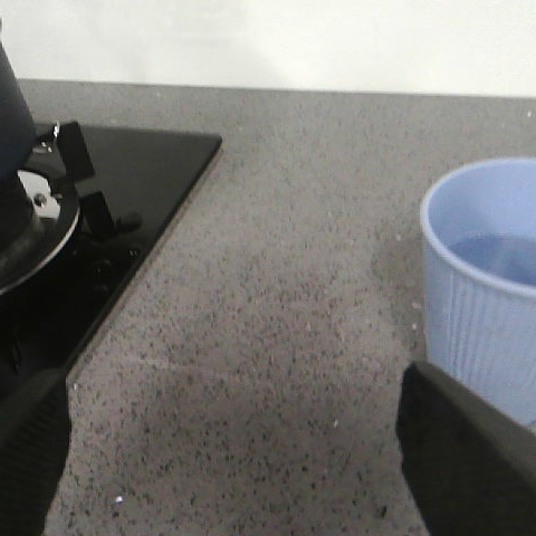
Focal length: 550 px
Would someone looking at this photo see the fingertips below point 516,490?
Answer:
no
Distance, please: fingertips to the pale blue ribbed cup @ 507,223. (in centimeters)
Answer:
17.6 cm
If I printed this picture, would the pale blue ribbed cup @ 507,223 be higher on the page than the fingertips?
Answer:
yes
